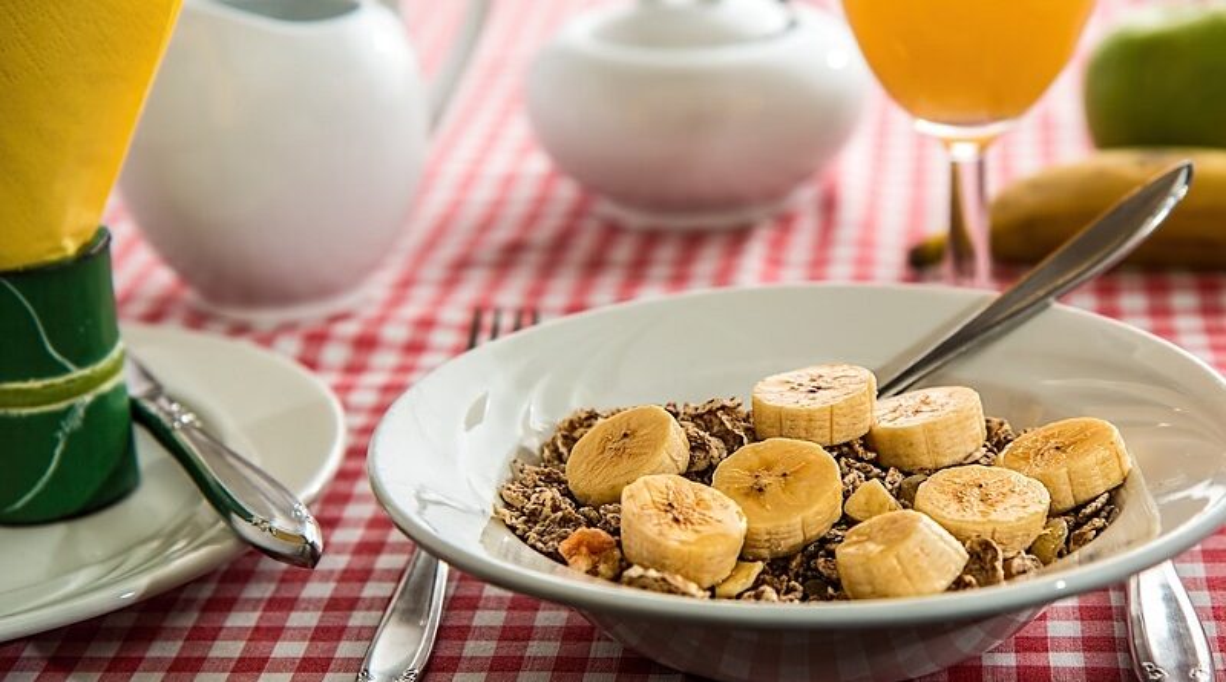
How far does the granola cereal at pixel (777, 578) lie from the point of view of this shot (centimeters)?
Maybe 53.3 cm.
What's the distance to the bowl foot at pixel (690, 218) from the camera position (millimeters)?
Estimated at 896 mm.
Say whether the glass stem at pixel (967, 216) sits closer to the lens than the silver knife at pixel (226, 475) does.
no
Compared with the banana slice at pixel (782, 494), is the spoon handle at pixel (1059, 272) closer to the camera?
no
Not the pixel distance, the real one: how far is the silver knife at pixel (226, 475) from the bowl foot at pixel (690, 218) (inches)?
approx 12.4 in
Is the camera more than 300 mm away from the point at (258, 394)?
yes
